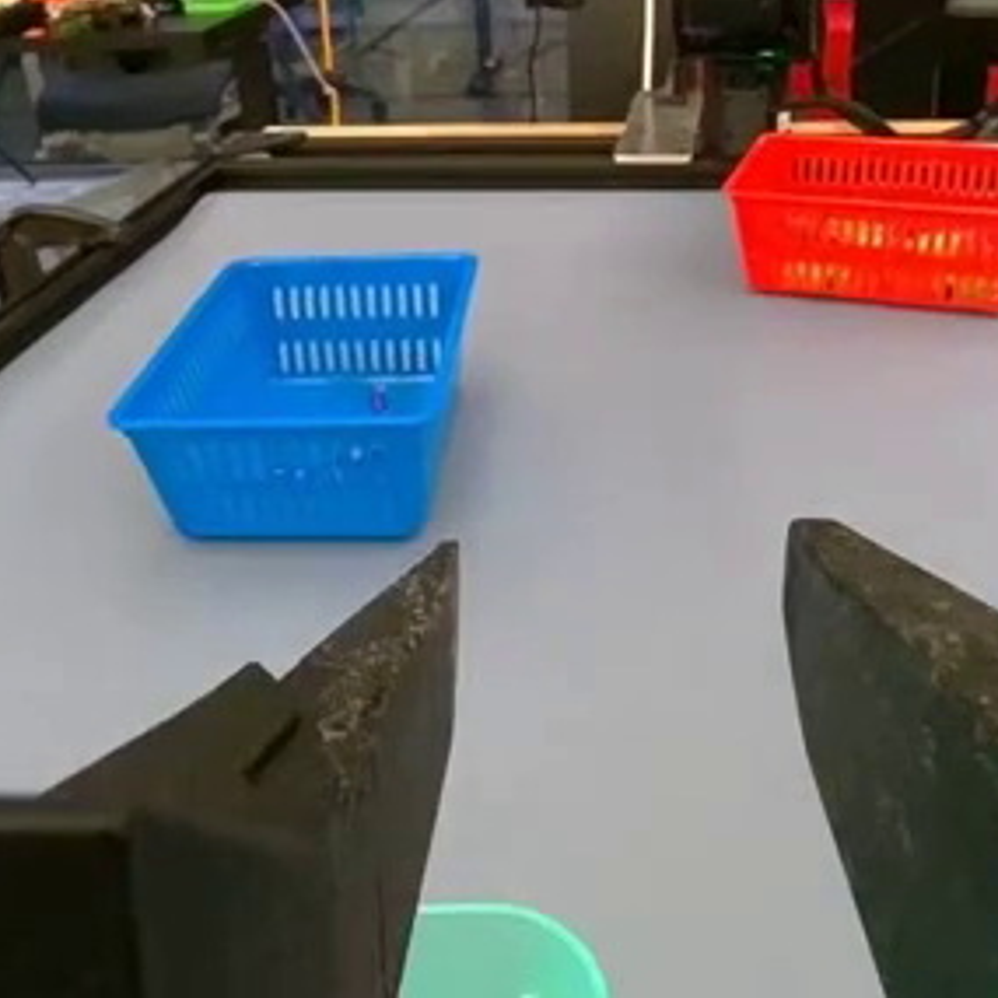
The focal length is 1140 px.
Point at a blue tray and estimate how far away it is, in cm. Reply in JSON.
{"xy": [309, 330], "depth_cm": 51.1}
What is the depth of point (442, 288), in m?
0.50
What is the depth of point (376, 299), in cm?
50.3
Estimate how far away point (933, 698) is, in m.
0.07
